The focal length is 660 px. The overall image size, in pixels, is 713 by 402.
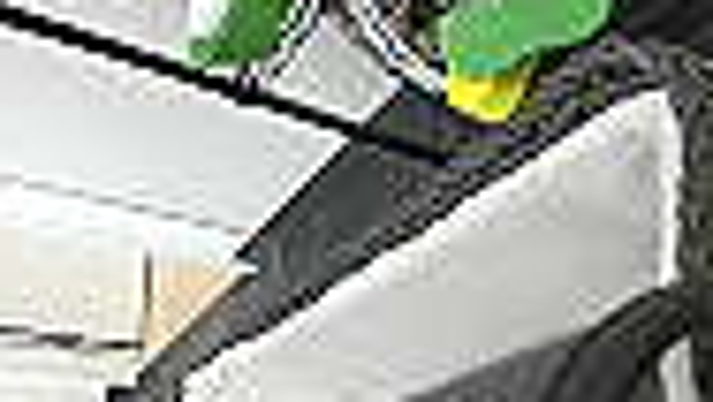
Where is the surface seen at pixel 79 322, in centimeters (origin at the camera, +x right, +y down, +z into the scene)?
(-121.3, 53.7, 297.7)

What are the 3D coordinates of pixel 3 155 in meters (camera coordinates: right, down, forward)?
(-0.855, -0.109, 1.672)

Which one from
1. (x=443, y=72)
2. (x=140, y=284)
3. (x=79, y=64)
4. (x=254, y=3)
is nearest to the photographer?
(x=254, y=3)

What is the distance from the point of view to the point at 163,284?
3164mm

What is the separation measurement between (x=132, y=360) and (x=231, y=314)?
3.385 ft

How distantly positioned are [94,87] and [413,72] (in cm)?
77.2

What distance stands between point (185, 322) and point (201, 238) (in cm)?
81.3

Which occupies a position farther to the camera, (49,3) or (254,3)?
(49,3)

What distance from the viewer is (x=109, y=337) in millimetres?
3034

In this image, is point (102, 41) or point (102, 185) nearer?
point (102, 41)

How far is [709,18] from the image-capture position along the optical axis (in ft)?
3.270

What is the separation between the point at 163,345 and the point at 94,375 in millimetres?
360

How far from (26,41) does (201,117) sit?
0.388m

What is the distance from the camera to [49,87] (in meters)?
1.494

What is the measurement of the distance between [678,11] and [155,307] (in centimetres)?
270.2

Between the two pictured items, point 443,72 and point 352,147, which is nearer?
point 443,72

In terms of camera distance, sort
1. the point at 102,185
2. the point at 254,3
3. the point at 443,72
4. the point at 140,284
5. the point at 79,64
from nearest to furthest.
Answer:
1. the point at 254,3
2. the point at 443,72
3. the point at 79,64
4. the point at 102,185
5. the point at 140,284

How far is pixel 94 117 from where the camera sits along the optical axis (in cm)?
158.4

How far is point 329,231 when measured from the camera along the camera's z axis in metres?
1.862

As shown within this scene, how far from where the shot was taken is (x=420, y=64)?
1086 millimetres

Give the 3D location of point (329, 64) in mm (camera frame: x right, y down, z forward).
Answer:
(-56, -300, 1479)

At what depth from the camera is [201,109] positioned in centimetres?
158.5

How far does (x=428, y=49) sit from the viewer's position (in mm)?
1056
